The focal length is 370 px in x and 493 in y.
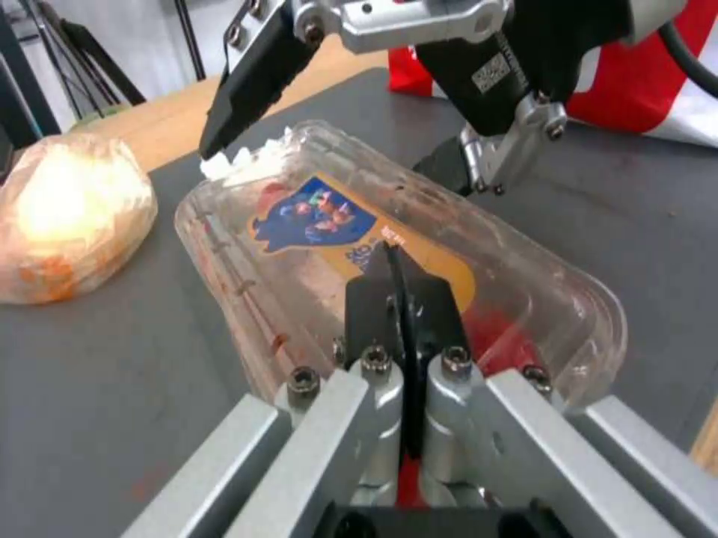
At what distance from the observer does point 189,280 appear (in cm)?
21.7

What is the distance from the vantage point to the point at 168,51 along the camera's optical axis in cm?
260.8

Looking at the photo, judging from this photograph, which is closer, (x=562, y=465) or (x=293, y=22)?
(x=562, y=465)

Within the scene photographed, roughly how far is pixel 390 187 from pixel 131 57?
115.69 inches

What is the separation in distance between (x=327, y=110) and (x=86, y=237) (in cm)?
23.1

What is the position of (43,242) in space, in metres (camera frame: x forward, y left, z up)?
(0.204, 0.178, 0.012)

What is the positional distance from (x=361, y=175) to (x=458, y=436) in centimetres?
19.0

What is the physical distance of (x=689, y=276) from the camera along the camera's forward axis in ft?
0.52

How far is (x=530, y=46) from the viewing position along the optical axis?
0.12m

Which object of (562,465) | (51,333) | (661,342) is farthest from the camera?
(51,333)

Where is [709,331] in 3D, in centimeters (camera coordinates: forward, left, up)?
(14.0, -13.6, -1.8)

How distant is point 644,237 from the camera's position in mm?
178

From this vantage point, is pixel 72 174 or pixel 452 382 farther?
pixel 72 174

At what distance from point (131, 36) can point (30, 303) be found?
2.87 metres

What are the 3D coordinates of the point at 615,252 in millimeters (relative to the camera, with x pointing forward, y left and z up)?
(174, -124, 7)

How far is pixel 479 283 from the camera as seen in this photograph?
0.622 ft

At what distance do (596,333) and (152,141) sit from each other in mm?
441

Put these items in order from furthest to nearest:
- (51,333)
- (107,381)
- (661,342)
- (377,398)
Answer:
(51,333), (107,381), (661,342), (377,398)

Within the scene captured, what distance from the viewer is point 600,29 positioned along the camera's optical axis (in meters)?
0.11

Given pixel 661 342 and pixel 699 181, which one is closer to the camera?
pixel 661 342

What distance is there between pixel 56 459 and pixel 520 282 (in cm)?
21.7

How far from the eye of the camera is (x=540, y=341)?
16.1 centimetres

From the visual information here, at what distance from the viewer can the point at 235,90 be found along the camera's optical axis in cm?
12.1
